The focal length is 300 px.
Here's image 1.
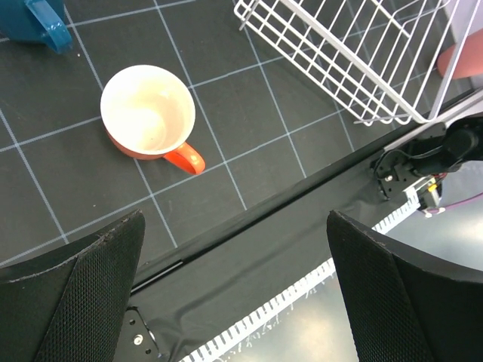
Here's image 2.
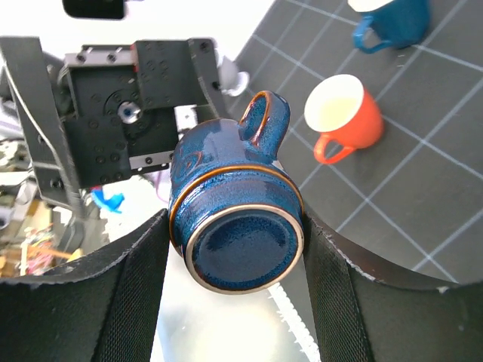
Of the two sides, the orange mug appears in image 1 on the left.
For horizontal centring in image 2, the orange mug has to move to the left.
